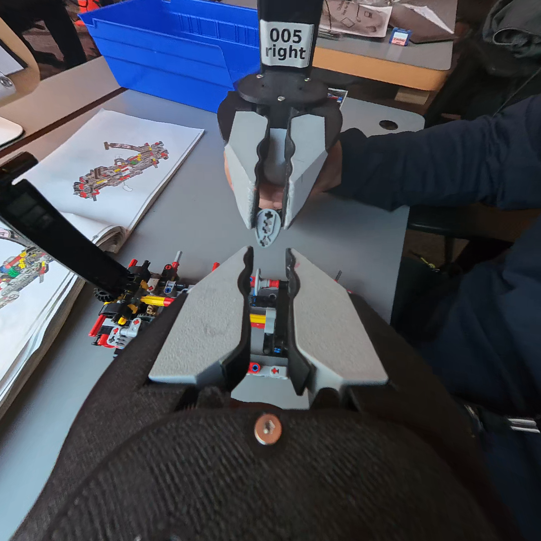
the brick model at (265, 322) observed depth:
19.8 cm
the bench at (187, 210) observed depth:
29.9 cm
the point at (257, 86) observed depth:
18.0 cm
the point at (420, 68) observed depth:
40.9 cm
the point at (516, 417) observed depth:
16.5 cm
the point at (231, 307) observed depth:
8.8 cm
